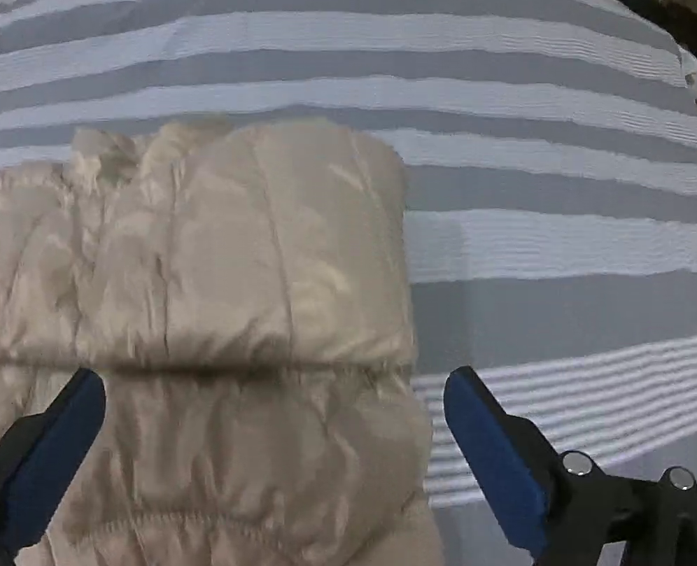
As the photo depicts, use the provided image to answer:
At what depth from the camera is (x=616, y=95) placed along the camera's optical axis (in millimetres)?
658

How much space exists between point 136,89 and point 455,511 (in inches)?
27.80

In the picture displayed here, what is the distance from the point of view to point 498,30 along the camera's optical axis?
2.232 feet

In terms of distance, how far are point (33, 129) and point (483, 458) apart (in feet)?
2.319

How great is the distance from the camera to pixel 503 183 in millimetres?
451

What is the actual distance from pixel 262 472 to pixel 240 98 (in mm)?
543

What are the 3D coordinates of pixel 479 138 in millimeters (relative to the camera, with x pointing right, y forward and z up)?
(177, 526, 183)

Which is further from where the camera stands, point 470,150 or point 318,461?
point 470,150

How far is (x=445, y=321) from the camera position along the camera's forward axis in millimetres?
303

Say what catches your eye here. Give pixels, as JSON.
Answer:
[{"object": "beige quilted puffer jacket", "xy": [201, 369]}]

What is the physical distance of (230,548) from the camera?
142mm

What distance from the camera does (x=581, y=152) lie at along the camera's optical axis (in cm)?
53.2

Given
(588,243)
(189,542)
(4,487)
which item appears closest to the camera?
(4,487)

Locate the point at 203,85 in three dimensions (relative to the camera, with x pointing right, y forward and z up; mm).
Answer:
(-218, 595, 307)

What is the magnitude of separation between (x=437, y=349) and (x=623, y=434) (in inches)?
5.97

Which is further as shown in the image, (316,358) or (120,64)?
(120,64)

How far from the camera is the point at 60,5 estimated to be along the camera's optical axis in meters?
0.624

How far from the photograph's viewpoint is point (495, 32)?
67.9 cm
